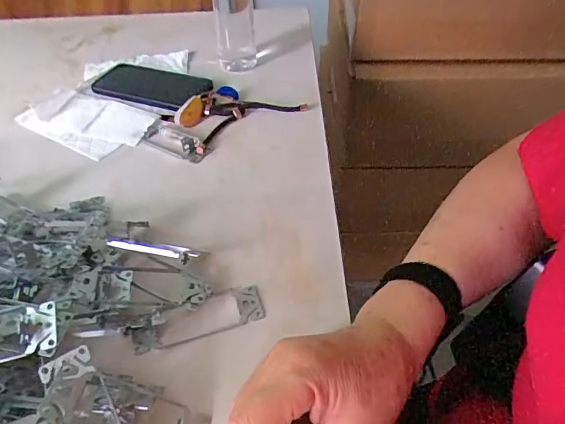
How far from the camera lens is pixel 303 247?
1.333 feet

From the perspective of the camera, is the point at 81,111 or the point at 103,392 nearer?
the point at 103,392

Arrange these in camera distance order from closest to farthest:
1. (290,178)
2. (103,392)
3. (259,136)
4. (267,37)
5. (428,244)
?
(103,392) → (428,244) → (290,178) → (259,136) → (267,37)

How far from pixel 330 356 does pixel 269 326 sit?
0.104 m

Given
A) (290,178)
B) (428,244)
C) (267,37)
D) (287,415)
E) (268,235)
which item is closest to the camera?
(287,415)

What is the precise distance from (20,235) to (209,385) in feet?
0.742

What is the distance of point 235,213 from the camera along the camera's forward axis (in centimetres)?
44.4

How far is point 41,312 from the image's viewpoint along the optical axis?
0.300m

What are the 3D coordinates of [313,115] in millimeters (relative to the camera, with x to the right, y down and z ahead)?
(40, -124, 559)

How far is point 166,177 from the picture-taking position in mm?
477

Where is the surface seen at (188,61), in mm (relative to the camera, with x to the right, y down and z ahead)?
(-146, -232, 671)

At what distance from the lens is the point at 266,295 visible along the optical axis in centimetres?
37.1

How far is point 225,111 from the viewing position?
554mm

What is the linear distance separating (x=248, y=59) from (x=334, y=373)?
1.723ft

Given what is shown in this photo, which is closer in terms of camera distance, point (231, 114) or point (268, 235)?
point (268, 235)

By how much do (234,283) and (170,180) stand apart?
0.161m

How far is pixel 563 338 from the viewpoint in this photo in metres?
0.255

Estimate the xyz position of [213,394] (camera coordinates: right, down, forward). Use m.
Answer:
(-0.050, 0.132, 0.311)

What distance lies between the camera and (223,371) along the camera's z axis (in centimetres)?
32.4

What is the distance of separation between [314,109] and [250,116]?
82 millimetres

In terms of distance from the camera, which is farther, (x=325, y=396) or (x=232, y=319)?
(x=232, y=319)

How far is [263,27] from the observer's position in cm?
72.8

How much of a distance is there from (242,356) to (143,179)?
0.241 metres
